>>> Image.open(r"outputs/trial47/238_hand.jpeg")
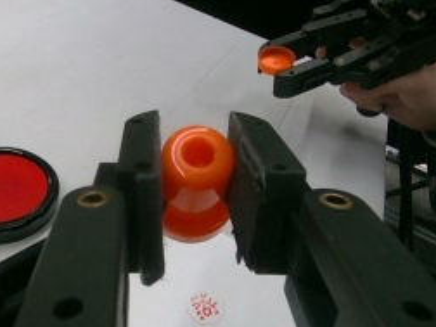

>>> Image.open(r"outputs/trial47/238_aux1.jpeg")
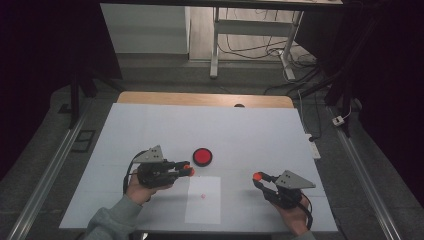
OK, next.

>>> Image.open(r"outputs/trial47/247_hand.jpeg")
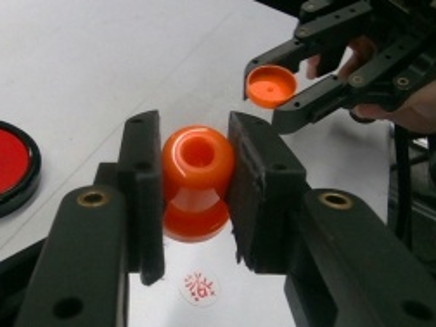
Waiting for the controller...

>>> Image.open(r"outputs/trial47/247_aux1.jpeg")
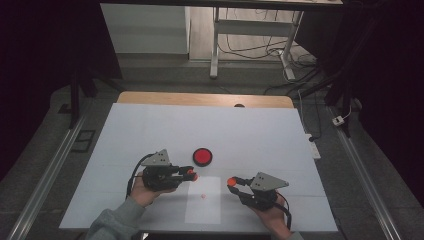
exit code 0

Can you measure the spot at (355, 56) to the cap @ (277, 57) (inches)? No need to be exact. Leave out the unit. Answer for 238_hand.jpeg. 2
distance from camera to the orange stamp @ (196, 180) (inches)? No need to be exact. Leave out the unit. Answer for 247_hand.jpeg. 4
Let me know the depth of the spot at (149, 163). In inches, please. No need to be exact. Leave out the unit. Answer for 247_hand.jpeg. 3
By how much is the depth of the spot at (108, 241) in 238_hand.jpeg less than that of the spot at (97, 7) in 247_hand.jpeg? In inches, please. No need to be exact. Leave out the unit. 12
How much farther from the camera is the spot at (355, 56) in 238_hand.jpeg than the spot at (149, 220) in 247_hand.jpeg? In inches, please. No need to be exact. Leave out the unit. 8
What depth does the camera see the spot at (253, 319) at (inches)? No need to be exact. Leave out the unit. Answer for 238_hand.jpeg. 9
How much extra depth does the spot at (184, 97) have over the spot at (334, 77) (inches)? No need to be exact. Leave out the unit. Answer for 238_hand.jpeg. 3
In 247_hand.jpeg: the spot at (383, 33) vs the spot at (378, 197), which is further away spot at (378, 197)
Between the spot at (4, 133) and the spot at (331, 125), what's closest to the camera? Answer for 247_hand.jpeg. spot at (4, 133)
